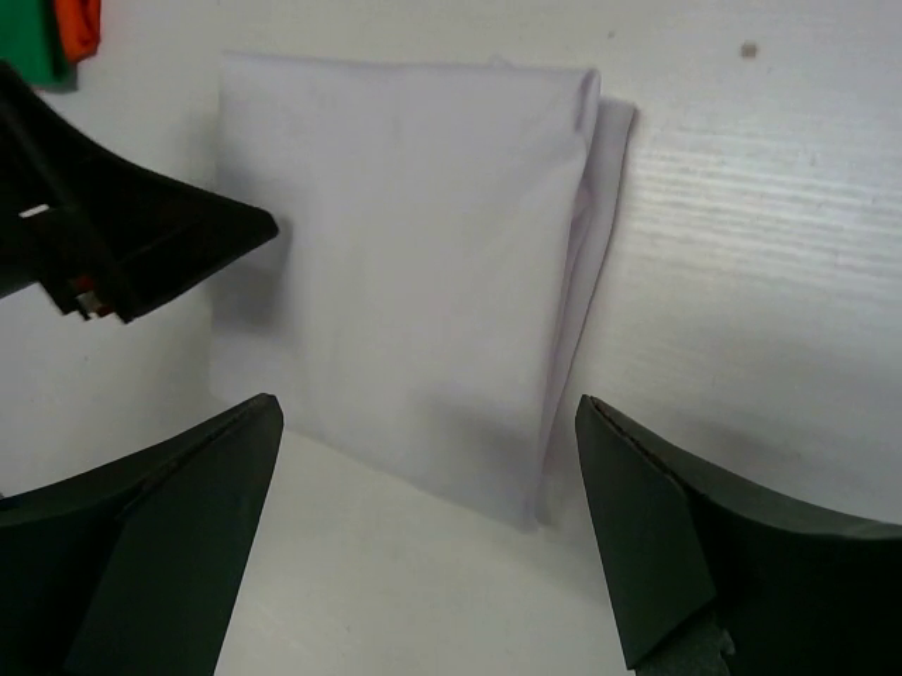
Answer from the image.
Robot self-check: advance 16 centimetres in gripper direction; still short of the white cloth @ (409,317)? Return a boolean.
False

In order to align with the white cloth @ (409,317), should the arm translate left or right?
Left.

